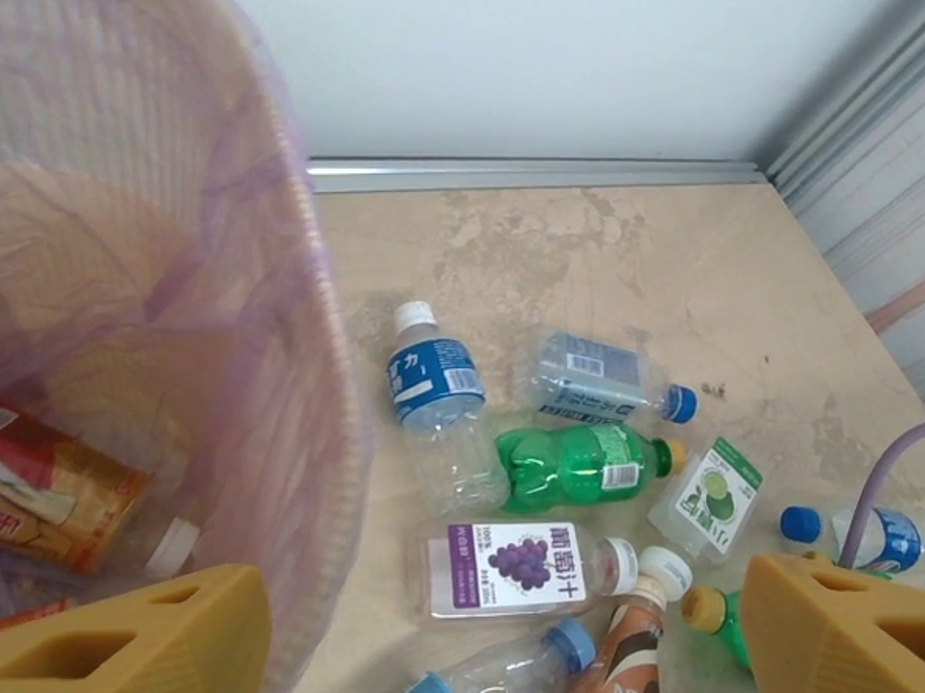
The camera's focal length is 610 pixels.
(1) How far are the fingers' ends from the green bottle at <582, 465> in centimetres? Digits only.
Solution: 34.7
(2) how much further forward from the gripper tips to the bin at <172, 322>
(in centimetres) Digits only.
Solution: 18.6
(3) Which way is the bin from the fingertips, left or right, and how far in centimetres? Digits only. Count right as positive.
Solution: -14.8
